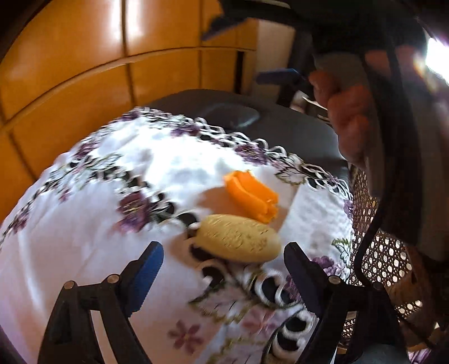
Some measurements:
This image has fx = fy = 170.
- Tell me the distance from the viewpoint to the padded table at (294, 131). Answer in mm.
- Approx. 330 mm
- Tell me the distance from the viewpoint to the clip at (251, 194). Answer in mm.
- Approx. 170 mm
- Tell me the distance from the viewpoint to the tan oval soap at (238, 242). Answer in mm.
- Approx. 135 mm
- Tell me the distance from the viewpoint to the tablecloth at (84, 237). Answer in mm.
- Approx. 151 mm
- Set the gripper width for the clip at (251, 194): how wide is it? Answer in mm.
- Approx. 33 mm
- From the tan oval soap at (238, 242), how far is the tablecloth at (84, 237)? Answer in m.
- Approx. 0.177 m
